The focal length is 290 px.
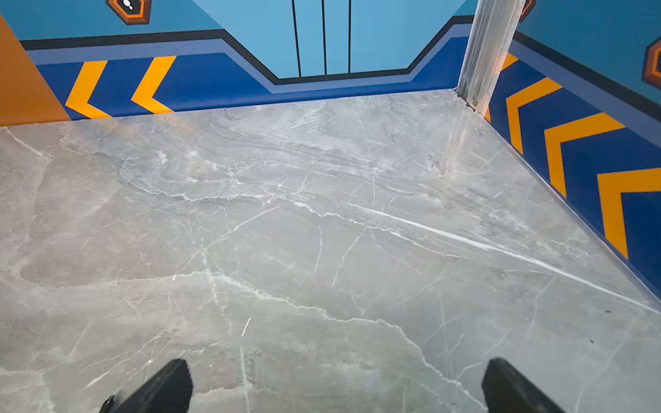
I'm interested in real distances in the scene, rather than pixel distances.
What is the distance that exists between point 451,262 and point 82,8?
47.3 centimetres

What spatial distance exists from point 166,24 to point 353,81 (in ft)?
0.819

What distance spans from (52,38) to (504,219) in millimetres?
534

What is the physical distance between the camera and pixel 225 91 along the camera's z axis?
42.6cm

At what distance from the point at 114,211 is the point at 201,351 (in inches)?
6.47

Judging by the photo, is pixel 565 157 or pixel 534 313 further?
pixel 565 157

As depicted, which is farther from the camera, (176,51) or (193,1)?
(176,51)

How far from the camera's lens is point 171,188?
0.290m

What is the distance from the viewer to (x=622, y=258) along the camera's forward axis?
0.898 ft

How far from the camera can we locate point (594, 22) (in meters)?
0.275

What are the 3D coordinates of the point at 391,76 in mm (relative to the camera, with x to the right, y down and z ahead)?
(94, -188, 445)

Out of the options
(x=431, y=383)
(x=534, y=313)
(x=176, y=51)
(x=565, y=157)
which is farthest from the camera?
(x=176, y=51)

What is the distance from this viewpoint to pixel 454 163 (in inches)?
12.00

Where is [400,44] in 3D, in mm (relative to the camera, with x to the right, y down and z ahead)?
(102, -220, 416)

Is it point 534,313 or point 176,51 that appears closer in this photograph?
point 534,313

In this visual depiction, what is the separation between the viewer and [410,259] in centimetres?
22.6

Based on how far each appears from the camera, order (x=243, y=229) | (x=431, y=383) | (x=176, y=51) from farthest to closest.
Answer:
(x=176, y=51)
(x=243, y=229)
(x=431, y=383)

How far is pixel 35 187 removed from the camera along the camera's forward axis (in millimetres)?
297

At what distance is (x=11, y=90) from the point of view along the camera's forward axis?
0.390 m

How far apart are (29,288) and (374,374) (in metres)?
0.253

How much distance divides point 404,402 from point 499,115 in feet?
1.355

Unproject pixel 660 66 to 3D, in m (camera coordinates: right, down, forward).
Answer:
(0.275, -0.109, 0.228)

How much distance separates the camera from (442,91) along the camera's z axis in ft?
1.362
